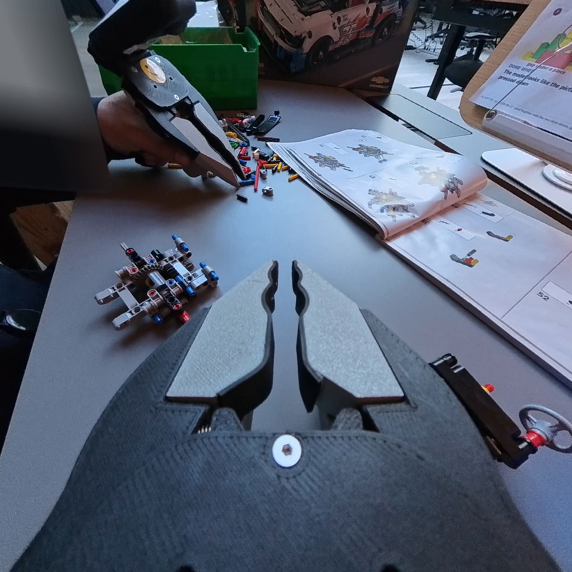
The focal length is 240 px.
<question>Which is further into the scene, the spot at pixel <264, 332> or the spot at pixel <407, 112>?</question>
<answer>the spot at pixel <407, 112></answer>
<question>Which is further into the scene, the spot at pixel <44, 421> or the spot at pixel <416, 119>?</question>
<answer>the spot at pixel <416, 119></answer>
<question>Which is further into the scene, the spot at pixel <337, 155> or the spot at pixel <175, 286>?</question>
<answer>the spot at pixel <337, 155></answer>
<question>What is the distance between the camera and the spot at pixel <191, 52> (mm)?</question>
<answer>427 mm</answer>
<question>Can you measure the spot at pixel <337, 155> to the spot at pixel <175, 286> (mm)?</question>
<answer>338 mm</answer>
